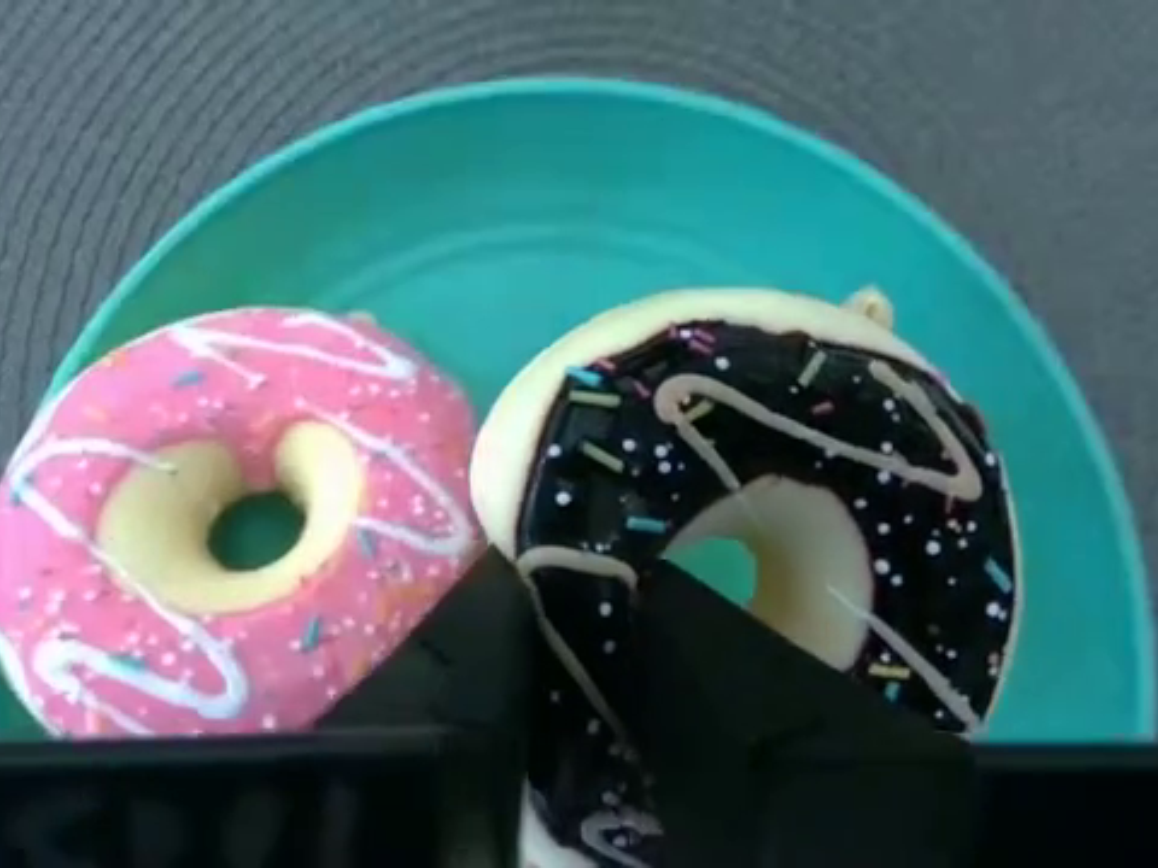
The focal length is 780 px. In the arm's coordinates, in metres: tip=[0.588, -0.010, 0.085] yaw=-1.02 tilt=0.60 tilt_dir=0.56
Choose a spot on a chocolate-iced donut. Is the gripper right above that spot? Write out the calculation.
Chocolate-iced donut: at (734, 413)
Going straight down, the gripper lands at: (585, 577)
Gap right in the picture ~ 0.017 m
Gap up in the picture ~ 0.018 m
Picture right, in the arm's axes = (cos(yaw), sin(yaw)) = (cos(-1.02), sin(-1.02)) = (0.523, -0.852)
Picture up, in the arm's axes = (-sin(yaw), cos(yaw)) = (0.852, 0.523)
Move = gap right * picture right + gap up * picture up = 0.017 * (0.523, -0.852) + 0.018 * (0.852, 0.523) = (0.024, -0.005) m
New position = tip + move = (0.588, -0.010) + (0.024, -0.005) = (0.612, -0.015) m
Length of the move = sqrt(0.024**2 + (-0.005)**2) = 0.025 m
Lined up (within 0.02 m)? 0.025 >= 0.02, so no
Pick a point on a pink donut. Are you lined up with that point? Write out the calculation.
Pink donut: at (261, 399)
Going straight down, the gripper lands at: (585, 577)
Gap right in the picture ~ -0.053 m
Gap up in the picture ~ 0.030 m
Picture right, in the arm's axes = (cos(yaw), sin(yaw)) = (cos(-1.02), sin(-1.02)) = (0.523, -0.852)
Picture up, in the arm's axes = (-sin(yaw), cos(yaw)) = (0.852, 0.523)
Move = gap right * picture right + gap up * picture up = -0.053 * (0.523, -0.852) + 0.030 * (0.852, 0.523) = (-0.002, 0.061) m
New position = tip + move = (0.588, -0.010) + (-0.002, 0.061) = (0.586, 0.051) m
Length of the move = sqrt((-0.002)**2 + 0.061**2) = 0.061 m
Lined up (within 0.02 m)? 0.061 >= 0.02, so no
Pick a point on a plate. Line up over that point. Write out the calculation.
Plate: at (498, 206)
Going straight down, the gripper lands at: (585, 577)
Gap right in the picture ~ -0.014 m
Gap up in the picture ~ 0.079 m
Picture right, in the arm's axes = (cos(yaw), sin(yaw)) = (cos(-1.02), sin(-1.02)) = (0.523, -0.852)
Picture up, in the arm's axes = (-sin(yaw), cos(yaw)) = (0.852, 0.523)
Move = gap right * picture right + gap up * picture up = -0.014 * (0.523, -0.852) + 0.079 * (0.852, 0.523) = (0.060, 0.053) m
New position = tip + move = (0.588, -0.010) + (0.060, 0.053) = (0.648, 0.043) m
Length of the move = sqrt(0.060**2 + 0.053**2) = 0.080 m
Already lined up (within 0.02 m)? 0.080 >= 0.02, so no
